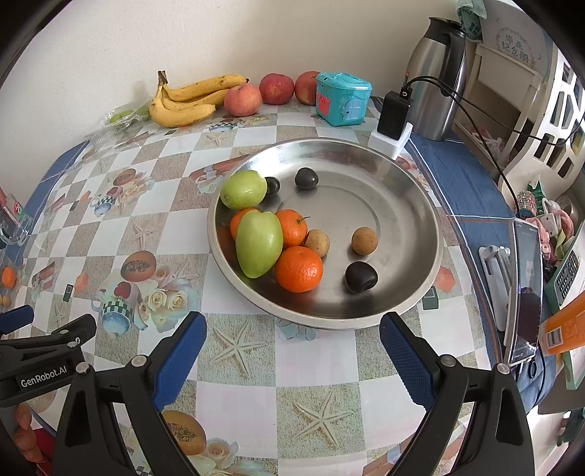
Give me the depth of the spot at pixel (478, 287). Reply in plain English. The photo places the spot at pixel (478, 287) at a depth of 0.187 metres.
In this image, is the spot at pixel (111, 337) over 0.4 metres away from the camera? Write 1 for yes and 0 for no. 0
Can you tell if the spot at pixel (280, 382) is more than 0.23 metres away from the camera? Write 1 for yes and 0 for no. 0
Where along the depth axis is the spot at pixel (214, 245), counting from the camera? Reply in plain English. In camera coordinates, the spot at pixel (214, 245) has a depth of 0.179 metres.
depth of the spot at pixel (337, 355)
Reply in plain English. The z-distance from the camera to the spot at pixel (337, 355) is 0.163 metres.
